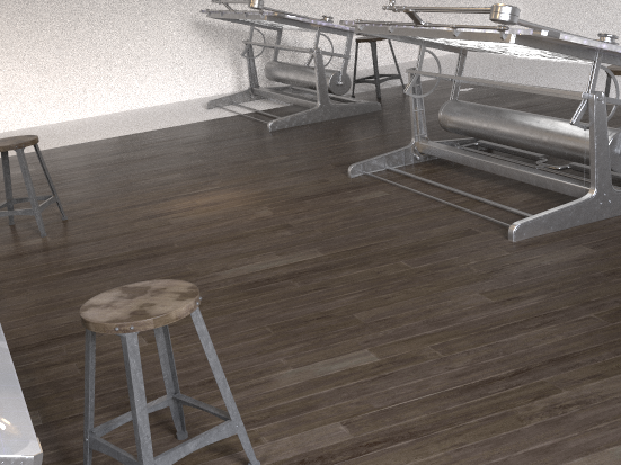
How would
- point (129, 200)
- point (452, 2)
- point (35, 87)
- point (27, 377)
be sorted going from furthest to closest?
point (452, 2) → point (35, 87) → point (129, 200) → point (27, 377)

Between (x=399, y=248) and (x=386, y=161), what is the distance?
5.24 ft

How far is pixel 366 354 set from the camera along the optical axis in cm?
339

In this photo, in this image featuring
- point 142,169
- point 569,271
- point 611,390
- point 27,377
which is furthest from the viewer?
point 142,169

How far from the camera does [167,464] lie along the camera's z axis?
2.53 meters

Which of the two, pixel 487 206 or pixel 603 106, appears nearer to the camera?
pixel 603 106

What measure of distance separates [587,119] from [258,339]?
12.8 ft

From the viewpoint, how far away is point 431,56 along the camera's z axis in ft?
36.6

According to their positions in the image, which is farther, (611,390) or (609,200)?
(609,200)

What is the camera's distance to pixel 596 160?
14.6ft

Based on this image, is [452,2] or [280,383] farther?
[452,2]

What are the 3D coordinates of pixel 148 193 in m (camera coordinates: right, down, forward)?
(-1.01, -0.25, 6.19)

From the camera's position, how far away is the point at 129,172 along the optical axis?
689 cm

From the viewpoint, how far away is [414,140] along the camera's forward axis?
6032 millimetres

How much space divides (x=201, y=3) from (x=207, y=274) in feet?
20.2

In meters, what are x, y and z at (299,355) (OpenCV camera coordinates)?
(-0.04, 0.42, 3.45)

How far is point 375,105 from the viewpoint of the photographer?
8097 mm

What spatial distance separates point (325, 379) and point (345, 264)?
119 centimetres

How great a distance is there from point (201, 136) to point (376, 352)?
4837mm

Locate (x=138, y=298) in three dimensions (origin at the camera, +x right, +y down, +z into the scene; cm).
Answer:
(-45, 17, 261)

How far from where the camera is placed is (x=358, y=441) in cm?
281

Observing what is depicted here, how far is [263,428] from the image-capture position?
9.69 ft

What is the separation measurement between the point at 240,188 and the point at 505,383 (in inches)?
127
